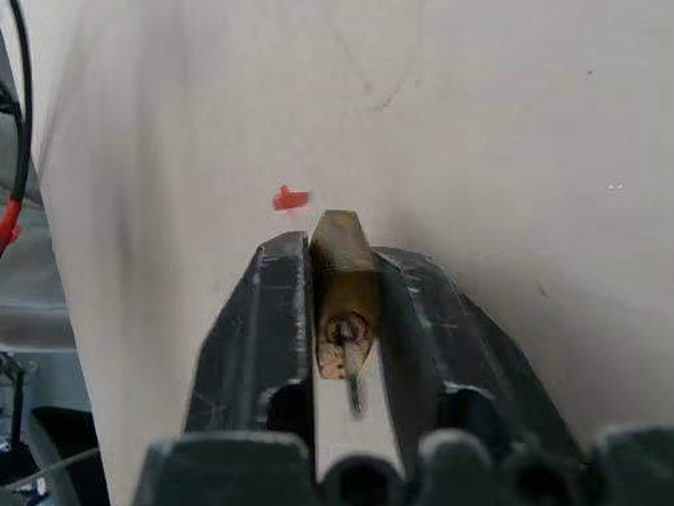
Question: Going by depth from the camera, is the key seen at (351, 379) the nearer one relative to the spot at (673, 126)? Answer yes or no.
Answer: no

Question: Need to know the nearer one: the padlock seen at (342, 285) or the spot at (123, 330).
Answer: the padlock seen at (342, 285)

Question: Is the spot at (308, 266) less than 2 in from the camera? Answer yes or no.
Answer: no

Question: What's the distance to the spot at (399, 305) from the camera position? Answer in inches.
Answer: 3 in

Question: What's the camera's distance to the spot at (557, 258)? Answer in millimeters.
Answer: 84 mm

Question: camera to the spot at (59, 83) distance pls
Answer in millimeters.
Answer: 331 mm

